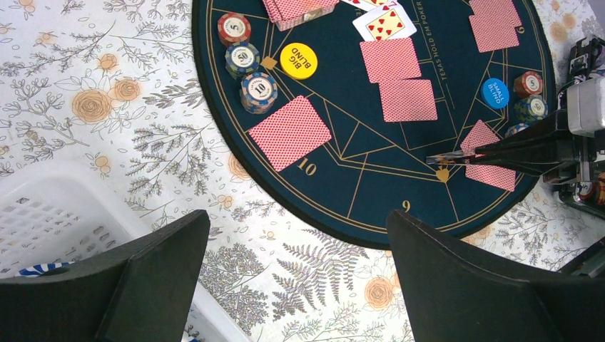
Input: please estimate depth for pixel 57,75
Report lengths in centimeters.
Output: 34.0
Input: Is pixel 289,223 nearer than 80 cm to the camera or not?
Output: yes
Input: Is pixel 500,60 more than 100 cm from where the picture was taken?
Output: no
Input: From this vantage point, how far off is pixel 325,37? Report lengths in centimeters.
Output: 42.6
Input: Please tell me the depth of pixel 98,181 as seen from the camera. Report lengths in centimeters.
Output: 24.3
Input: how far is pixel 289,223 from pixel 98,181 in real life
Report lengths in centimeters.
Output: 20.7
